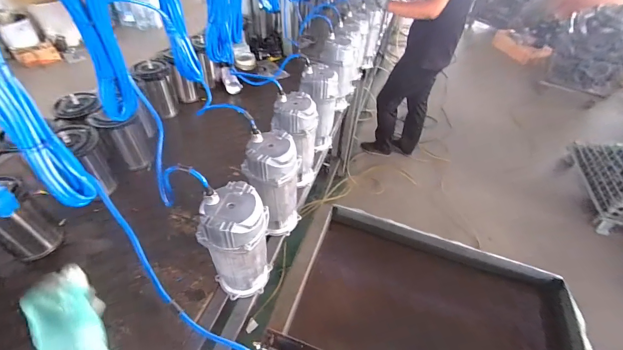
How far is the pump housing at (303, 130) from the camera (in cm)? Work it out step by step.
Opposite edges: (305, 92), (299, 187)
Real size ≈ 30.0 cm
Size in pixels = √((305 − 299)² + (187 − 92)²) = 95 px
Focal length ≈ 300 px
Distance from the camera = focal length × real size / size in pixels = 300 × 30.0 / 95 = 94.7 cm
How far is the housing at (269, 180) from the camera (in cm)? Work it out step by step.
Opposite edges: (270, 131), (270, 235)
Real size ≈ 28.4 cm
Size in pixels = 235 − 131 = 104 px
Distance from the camera = focal length × real size / size in pixels = 300 × 28.4 / 104 = 81.9 cm
